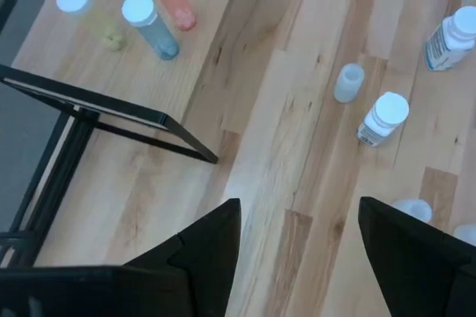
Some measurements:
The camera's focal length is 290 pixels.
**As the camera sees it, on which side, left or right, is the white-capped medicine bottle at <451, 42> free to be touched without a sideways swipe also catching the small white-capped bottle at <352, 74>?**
Right

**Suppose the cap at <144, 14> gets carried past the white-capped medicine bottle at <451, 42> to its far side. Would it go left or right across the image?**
Right

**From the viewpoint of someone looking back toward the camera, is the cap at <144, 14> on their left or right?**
Right

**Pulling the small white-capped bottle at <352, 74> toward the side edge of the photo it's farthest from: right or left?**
Left

